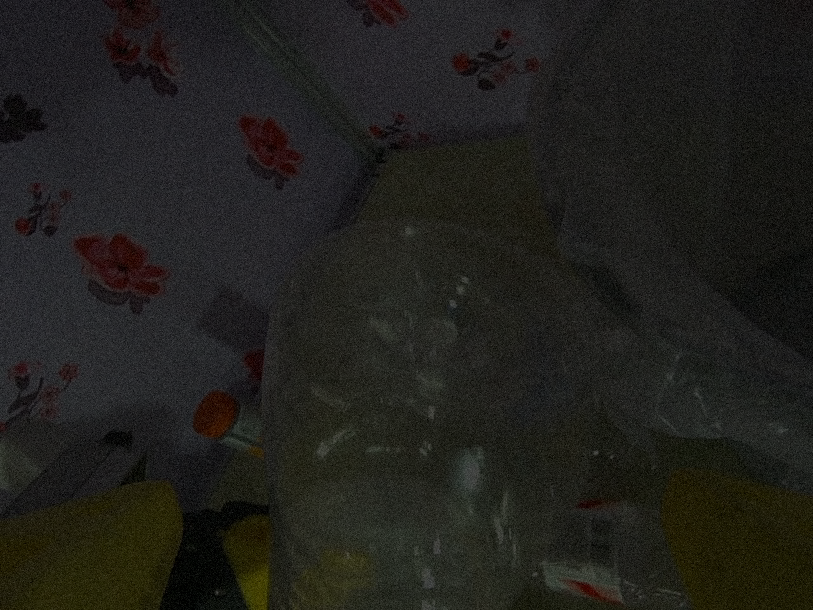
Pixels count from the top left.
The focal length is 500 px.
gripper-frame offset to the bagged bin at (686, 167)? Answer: Should be 15.2 cm to the right, 2.8 cm up and 21.1 cm forward.
